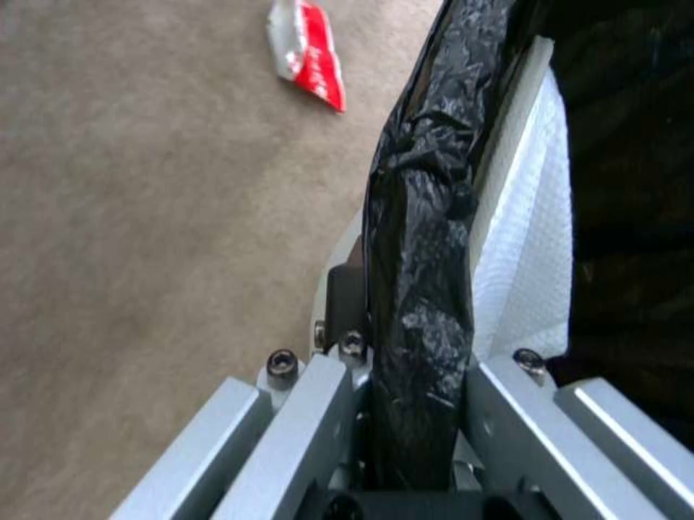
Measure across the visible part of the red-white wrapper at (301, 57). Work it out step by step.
Real size ≈ 9.7 cm
Opposite edges: (275, 64), (335, 49)
Size in the image = √((335 − 275)² + (64 − 49)²) = 62 px
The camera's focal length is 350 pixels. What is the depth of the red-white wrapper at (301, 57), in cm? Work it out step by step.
Distance from the camera = focal length × real size ÷ size in the image = 350 × 9.7 ÷ 62 = 54.8 cm
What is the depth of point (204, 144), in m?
0.478
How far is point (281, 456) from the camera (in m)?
0.071
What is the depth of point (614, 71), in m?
0.154
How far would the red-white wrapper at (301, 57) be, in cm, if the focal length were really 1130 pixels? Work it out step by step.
Distance from the camera = focal length × real size ÷ size in the image = 1130 × 9.7 ÷ 62 = 176.8 cm
